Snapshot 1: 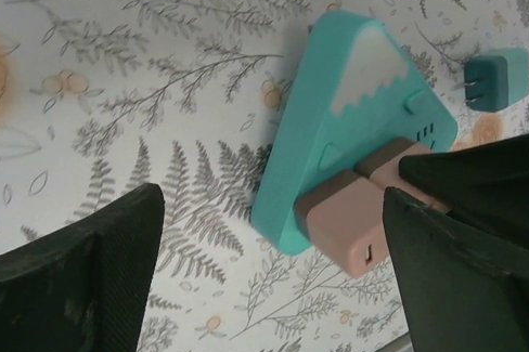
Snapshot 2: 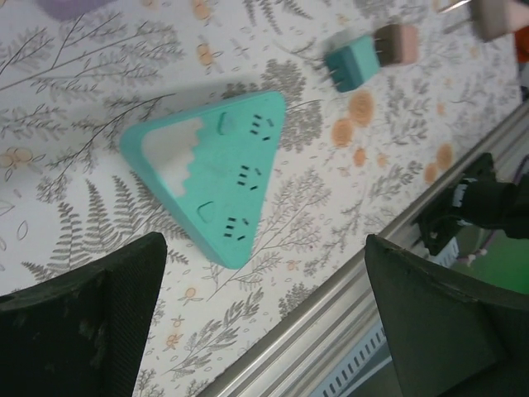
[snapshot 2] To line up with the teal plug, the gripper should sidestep right.
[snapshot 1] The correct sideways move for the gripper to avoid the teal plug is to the left.
